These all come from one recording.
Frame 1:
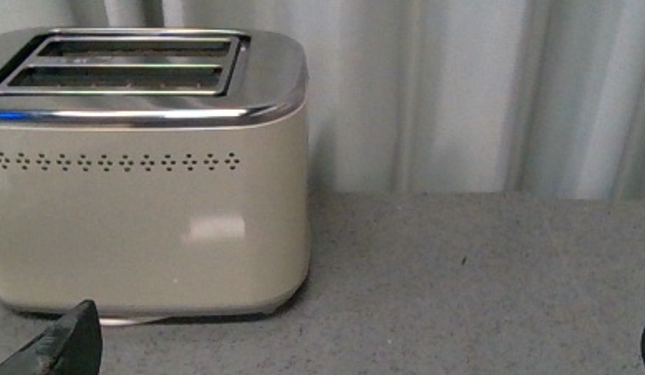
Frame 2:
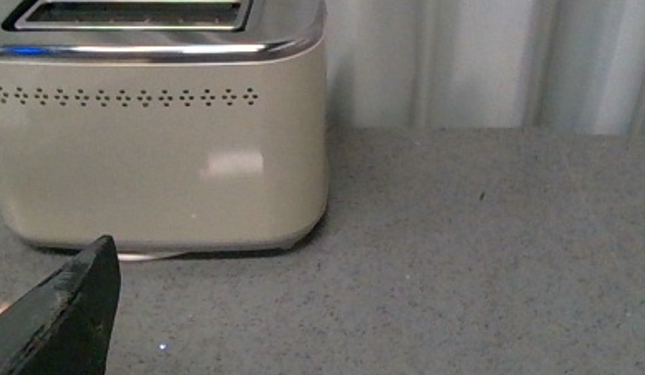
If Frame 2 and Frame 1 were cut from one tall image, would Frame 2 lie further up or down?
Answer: Down
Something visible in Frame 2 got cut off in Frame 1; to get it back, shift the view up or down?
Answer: Down
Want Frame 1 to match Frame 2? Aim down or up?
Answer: Down
